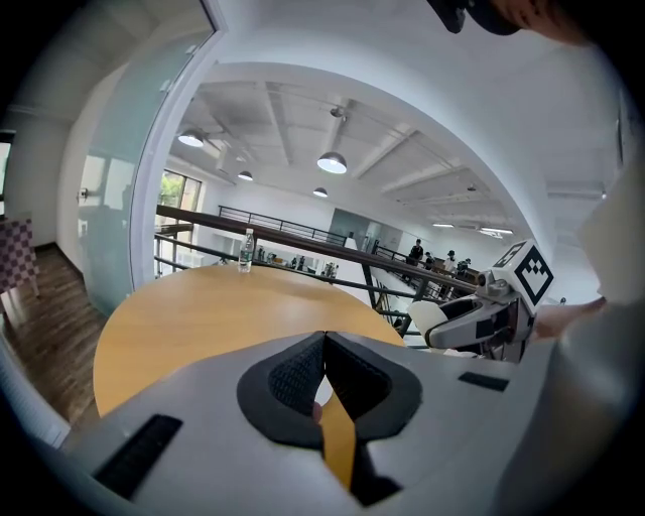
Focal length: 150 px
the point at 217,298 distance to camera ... 0.47 meters.
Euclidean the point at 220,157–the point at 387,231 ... 6.52 meters.
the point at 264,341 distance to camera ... 0.37 meters.
